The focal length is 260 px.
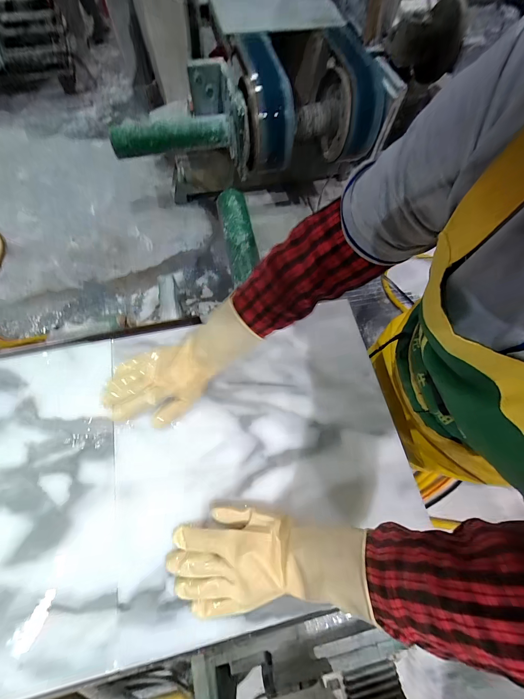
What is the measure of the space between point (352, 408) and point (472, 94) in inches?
15.37

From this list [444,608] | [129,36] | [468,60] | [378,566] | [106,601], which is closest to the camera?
[444,608]

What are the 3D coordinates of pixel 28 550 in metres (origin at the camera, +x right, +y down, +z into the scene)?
(-0.324, 0.280, 0.365)

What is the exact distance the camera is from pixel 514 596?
17.4 cm

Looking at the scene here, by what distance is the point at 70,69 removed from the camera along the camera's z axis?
1797 mm

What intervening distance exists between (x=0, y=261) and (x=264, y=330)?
1.67 meters

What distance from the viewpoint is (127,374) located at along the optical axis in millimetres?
449

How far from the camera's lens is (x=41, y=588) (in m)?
0.35

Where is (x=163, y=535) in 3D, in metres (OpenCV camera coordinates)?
(-0.142, 0.268, 0.379)

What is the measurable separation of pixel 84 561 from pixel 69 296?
1399 millimetres

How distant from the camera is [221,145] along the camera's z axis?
0.97m

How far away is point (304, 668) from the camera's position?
362mm

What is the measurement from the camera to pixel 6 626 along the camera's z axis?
0.33m

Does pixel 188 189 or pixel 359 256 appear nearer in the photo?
pixel 359 256

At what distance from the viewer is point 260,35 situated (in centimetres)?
90.8

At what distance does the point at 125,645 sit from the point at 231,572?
0.16 meters

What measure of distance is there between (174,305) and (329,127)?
1.01 m

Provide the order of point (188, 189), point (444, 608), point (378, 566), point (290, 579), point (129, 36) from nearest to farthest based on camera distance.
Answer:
point (444, 608), point (378, 566), point (290, 579), point (188, 189), point (129, 36)

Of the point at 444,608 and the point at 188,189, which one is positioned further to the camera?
the point at 188,189

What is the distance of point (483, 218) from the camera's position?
0.18 metres

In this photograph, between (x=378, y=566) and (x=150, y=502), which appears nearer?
(x=378, y=566)

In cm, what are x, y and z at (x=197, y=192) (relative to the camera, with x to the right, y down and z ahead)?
(-37.4, -91.6, 153.3)

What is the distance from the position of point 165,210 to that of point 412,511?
5.895ft
